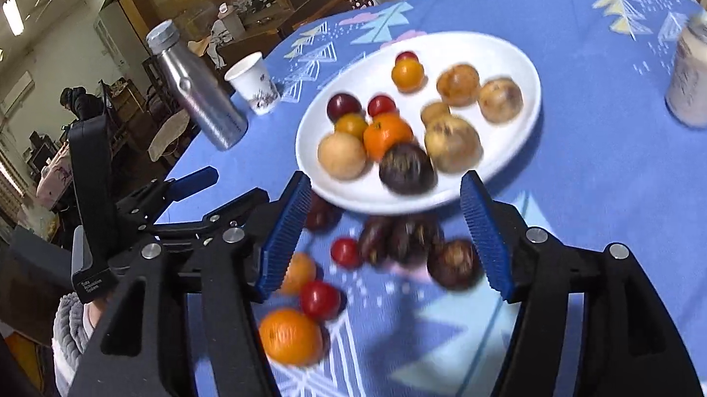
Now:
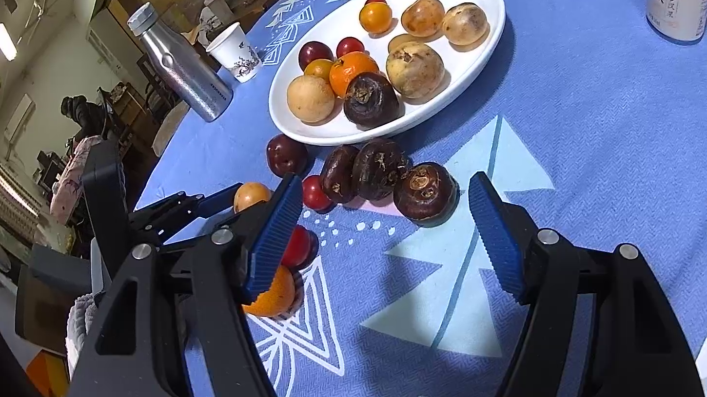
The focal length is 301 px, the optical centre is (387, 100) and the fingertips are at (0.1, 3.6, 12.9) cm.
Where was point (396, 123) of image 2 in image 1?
[433, 197]
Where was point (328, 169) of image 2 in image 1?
[365, 237]
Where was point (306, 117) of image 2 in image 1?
[338, 174]
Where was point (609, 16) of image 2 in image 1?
[631, 98]
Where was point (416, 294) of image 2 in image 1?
[442, 351]
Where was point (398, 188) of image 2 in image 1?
[433, 260]
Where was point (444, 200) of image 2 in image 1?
[474, 273]
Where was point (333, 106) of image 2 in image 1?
[365, 166]
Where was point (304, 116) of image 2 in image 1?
[335, 173]
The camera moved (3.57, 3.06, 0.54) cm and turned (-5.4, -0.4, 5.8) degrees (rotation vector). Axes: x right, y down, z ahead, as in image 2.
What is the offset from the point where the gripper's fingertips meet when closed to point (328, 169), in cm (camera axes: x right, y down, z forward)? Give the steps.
Match in image 1: (365, 237)
Lens distortion: small
Without the rotation = (365, 237) rotated by (5.4, 0.4, -5.8) degrees = (380, 205)
Parallax in x = 380 - 328 = 52 px
Pixels from centre = 380 - 387 = -7 px
Depth = (focal length × move right - pixels from centre × move ahead) / parallax = (301 × 3.57 - (-7) × 0.54) / 52 = (1074.57 - (-3.78)) / 52 = 1078.35 / 52 = 20.7 cm
Right of the camera ≈ -4.2 cm
Down from the camera ≈ 4.9 cm
From the fingertips = (right, down, depth) - fingertips = (-4.2, 4.9, 20.7) - (0.1, 3.6, 12.9) = (-4.3, 1.3, 7.8) cm
Is that point where the fingertips would close? no
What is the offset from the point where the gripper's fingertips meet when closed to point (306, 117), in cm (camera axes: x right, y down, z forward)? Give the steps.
Match in image 1: (338, 174)
Lens distortion: small
Without the rotation = (338, 174) rotated by (5.4, 0.4, -5.8) degrees = (347, 149)
Parallax in x = 347 - 306 = 41 px
Pixels from centre = 347 - 387 = -40 px
Depth = (focal length × move right - pixels from centre × move ahead) / parallax = (301 × 3.57 - (-40) × 0.54) / 41 = (1074.57 - (-21.6)) / 41 = 1096.17 / 41 = 26.7 cm
Right of the camera = (x - centre x) × depth / focal length = (306 - 387) × 26.7 / 301 = -7.2 cm
Down from the camera = (y - centre y) × depth / focal length = (117 - 100) × 26.7 / 301 = 1.5 cm
From the fingertips = (right, down, depth) - fingertips = (-7.2, 1.5, 26.7) - (0.1, 3.6, 12.9) = (-7.3, -2.1, 13.8) cm
Is that point where the fingertips would close? no
